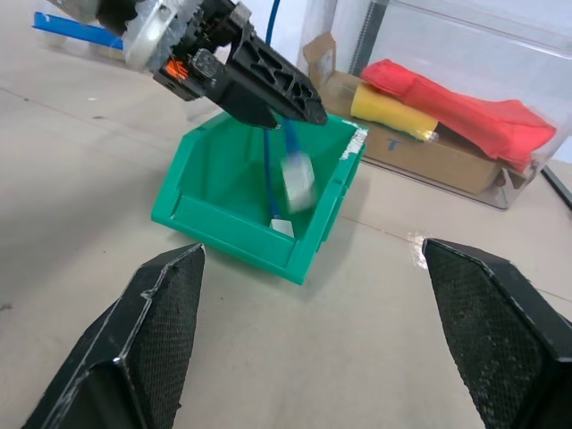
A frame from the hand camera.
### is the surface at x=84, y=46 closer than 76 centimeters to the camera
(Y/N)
Y

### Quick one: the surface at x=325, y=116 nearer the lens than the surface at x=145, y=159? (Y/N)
Y

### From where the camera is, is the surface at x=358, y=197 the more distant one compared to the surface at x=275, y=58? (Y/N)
Y

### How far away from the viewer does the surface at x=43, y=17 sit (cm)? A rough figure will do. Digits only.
46

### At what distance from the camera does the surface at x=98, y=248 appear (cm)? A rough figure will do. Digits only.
25

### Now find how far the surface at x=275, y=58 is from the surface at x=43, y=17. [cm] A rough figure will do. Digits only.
44

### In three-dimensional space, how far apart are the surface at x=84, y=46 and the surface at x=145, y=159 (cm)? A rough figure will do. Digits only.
31

